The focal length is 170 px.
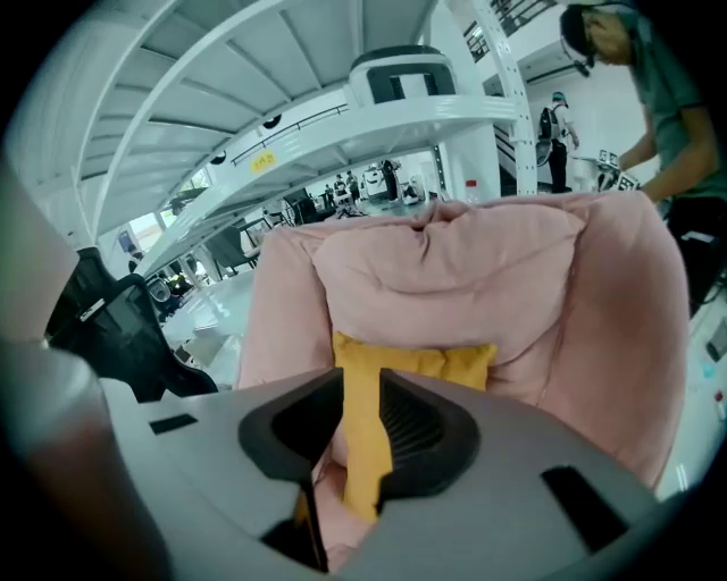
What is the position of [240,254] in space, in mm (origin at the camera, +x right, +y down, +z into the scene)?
(-962, -241, 1148)

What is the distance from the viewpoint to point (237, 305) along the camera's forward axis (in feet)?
2.11

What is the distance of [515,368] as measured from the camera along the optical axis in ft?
0.53

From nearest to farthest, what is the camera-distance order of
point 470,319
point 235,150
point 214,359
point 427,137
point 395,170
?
point 470,319
point 235,150
point 427,137
point 214,359
point 395,170

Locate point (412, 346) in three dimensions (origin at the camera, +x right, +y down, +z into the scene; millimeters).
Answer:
(63, 80, 211)

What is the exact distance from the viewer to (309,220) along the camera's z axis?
2.23 metres

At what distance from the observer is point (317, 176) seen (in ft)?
2.63

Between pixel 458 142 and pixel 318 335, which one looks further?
pixel 458 142

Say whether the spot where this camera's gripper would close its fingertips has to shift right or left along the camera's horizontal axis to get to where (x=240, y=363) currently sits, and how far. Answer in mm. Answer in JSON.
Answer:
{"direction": "left", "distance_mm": 232}

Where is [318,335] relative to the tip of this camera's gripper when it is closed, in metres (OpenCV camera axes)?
(-0.074, 0.036, 0.186)

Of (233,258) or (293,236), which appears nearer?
(293,236)

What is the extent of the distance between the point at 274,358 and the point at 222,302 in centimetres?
76.3

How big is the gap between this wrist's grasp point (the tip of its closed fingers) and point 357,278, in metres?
0.14

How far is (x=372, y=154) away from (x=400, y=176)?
3.79 m

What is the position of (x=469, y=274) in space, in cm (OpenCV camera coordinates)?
(11.0, -1.2, 16.3)

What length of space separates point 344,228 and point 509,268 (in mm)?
233

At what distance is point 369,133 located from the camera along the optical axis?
256mm

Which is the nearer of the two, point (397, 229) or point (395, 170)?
point (397, 229)

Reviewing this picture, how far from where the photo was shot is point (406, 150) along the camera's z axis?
70.9 cm

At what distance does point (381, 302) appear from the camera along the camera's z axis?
21.7cm

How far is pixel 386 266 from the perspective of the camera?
0.673 feet

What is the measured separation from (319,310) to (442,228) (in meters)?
0.23

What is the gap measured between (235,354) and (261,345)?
1263mm

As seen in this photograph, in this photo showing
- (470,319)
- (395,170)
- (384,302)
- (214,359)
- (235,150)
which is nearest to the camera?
(470,319)

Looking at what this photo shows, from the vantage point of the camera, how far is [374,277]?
0.21 meters

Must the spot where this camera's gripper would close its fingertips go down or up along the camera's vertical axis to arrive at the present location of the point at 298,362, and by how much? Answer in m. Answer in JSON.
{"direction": "down", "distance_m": 0.081}

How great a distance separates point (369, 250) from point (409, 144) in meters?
0.81
